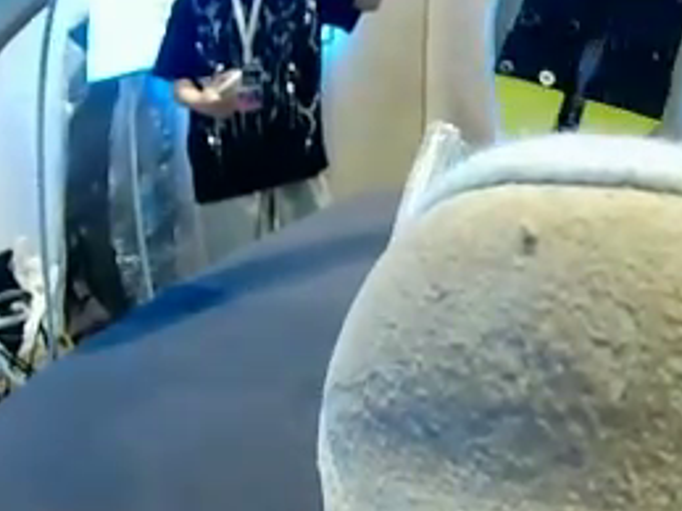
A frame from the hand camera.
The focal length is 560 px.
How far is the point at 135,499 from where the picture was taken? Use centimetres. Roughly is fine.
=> Roughly 21 cm from the viewpoint.
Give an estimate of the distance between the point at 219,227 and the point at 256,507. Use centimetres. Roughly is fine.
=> Just about 134 cm.
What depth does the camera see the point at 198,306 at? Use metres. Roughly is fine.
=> It's roughly 0.44 m from the lens.
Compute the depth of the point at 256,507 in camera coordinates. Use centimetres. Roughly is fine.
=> 19 cm from the camera.
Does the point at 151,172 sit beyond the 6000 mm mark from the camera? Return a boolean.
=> False
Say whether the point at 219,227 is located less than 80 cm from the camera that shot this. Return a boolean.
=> False
